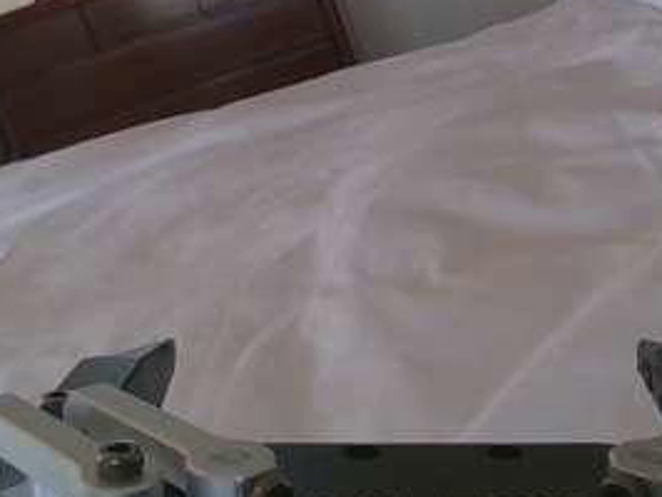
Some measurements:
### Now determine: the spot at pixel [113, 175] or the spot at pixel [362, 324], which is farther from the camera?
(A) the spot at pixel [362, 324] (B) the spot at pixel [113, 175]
B

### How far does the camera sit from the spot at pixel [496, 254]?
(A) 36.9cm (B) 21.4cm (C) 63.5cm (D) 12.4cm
C

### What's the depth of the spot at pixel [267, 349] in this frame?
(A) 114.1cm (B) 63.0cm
B

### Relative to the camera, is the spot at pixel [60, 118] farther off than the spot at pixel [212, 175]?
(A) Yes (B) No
A

